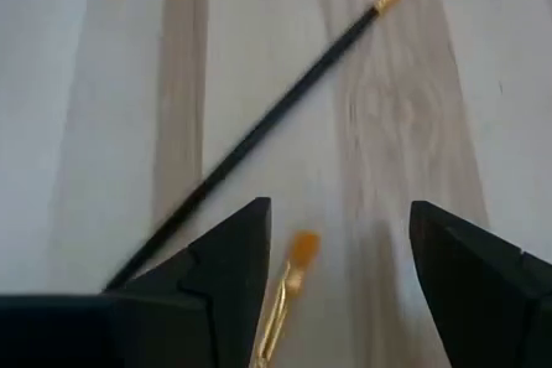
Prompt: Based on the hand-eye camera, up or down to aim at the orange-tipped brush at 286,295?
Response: Shift down.

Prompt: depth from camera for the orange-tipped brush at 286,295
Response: 11 centimetres.

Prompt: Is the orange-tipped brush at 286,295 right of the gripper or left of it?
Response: Left, judging by the image.

